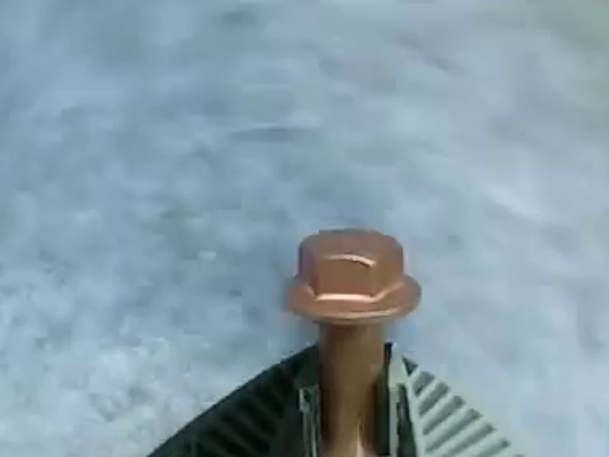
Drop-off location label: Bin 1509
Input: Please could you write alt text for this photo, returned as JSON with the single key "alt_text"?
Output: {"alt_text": "Close-up of a copper-coloured bolt held upright by a ribbed gripper over a blurry grey surface"}
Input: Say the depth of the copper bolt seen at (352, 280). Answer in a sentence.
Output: It's about 10.8 cm away.
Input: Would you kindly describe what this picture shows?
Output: A shiny metal fastener with a hexagonal head stands upright between ribbed gripper fingers, against a blurry, mottled blue-grey background.
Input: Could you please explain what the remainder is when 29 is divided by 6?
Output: The remainder is 5, because 6 times 4 is 24 and 29 minus 24 is 5.
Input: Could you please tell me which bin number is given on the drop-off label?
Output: The drop-off label gives bin number 1509.
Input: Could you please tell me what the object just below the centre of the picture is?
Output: A copper-coloured hex flange bolt
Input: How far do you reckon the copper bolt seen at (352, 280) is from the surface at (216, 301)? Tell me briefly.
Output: 2.9 cm or so.
